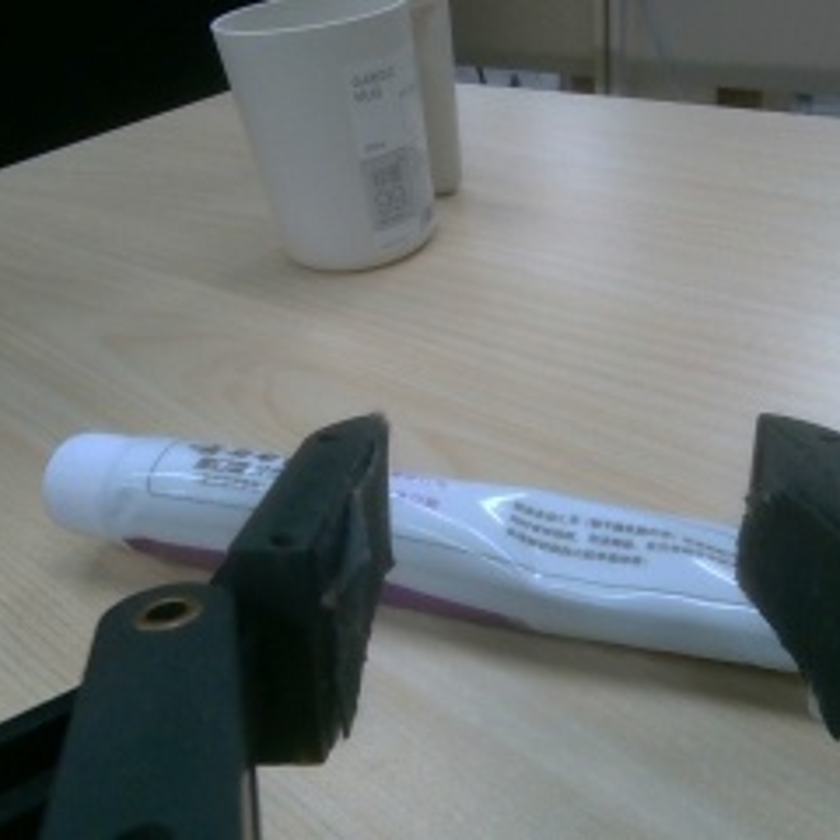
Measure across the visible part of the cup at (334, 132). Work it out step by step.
Actual span ≈ 6.8 cm
Endpoints: (252, 144), (422, 121)
Apparent span = √((422 − 252)² + (144 − 121)²) = 172 px
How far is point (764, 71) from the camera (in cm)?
151.5
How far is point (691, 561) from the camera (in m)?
0.159
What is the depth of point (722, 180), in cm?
37.2
